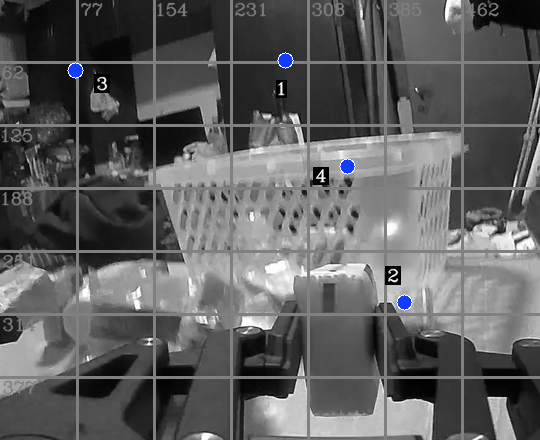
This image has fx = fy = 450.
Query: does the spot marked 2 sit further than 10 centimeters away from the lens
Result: Yep
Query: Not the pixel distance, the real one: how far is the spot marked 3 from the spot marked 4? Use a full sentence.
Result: distance from the spot marked 3 to the spot marked 4 is roughly 351.9 centimeters
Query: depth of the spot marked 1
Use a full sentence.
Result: The spot marked 1 lies at roughly 252.9 centimeters from the camera.
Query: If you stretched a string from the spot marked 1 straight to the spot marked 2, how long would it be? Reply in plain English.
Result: Straight-line distance, the spot marked 1 to the spot marked 2: 243.9 centimeters.
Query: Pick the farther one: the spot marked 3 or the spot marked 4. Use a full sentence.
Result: Looking at the spot marked 3 and the spot marked 4, the one further back is the spot marked 3.
